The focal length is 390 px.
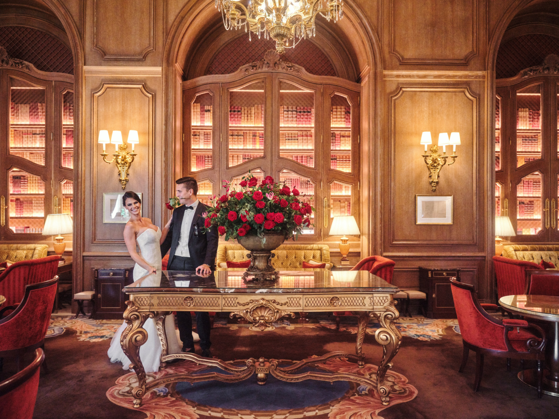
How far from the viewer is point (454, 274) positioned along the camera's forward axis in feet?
16.9

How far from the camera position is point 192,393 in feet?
9.50

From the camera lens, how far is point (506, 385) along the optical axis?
3.08 m

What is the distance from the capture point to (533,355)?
2.87 m

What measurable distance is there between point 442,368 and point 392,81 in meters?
3.81

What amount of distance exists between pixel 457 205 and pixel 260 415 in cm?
418

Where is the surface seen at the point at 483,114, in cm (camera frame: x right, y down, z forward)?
(289, -134, 549)

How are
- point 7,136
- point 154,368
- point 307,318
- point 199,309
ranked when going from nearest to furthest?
point 199,309 < point 154,368 < point 307,318 < point 7,136

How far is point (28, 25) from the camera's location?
6.23 meters

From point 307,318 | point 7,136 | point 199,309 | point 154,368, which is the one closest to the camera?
point 199,309

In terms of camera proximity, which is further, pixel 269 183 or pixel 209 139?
pixel 209 139

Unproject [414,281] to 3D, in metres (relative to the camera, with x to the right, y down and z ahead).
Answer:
(1.90, 1.02, 5.46)

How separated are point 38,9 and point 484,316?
24.2 ft

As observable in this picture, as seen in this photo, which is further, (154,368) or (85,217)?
(85,217)

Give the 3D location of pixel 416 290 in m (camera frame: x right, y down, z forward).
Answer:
(1.90, 1.12, 5.38)

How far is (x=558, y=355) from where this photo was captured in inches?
116

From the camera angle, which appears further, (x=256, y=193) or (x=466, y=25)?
(x=466, y=25)

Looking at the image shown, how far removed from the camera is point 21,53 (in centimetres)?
628

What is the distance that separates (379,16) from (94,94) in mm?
4113

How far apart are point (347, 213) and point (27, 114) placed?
530 centimetres

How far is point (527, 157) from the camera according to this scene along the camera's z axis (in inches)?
253

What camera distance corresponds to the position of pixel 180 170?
5676 millimetres

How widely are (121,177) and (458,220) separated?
185 inches
